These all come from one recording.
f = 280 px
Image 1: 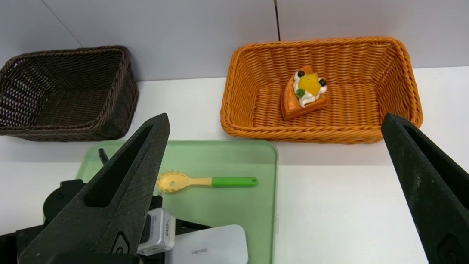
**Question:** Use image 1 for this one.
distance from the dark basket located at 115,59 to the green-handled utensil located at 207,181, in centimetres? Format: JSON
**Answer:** {"estimate_cm": 32.4}

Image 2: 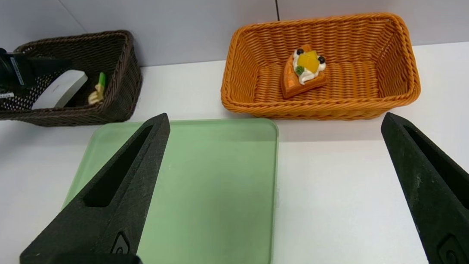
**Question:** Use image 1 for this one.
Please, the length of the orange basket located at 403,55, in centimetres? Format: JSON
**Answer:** {"estimate_cm": 29.9}

